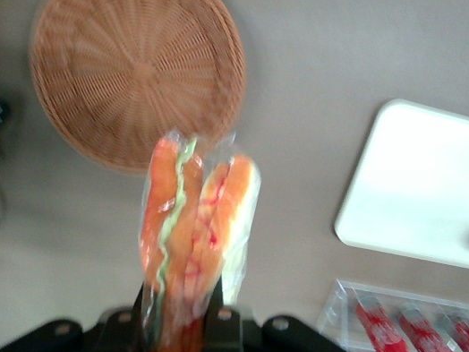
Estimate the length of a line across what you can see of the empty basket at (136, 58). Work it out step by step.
Actual span ≈ 29.1 cm
Edge pixels: (39, 100), (232, 19)
Apparent span = √((232 - 39)² + (100 - 19)²) = 209 px
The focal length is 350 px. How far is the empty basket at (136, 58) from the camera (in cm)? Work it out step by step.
Distance = focal length · actual span / apparent span = 350 · 29.1 / 209 = 48.7 cm
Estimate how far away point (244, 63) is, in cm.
52.8
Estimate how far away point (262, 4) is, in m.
0.502
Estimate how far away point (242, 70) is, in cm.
48.0
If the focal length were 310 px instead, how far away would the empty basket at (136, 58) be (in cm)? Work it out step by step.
Distance = focal length · actual span / apparent span = 310 · 29.1 / 209 = 43.2 cm
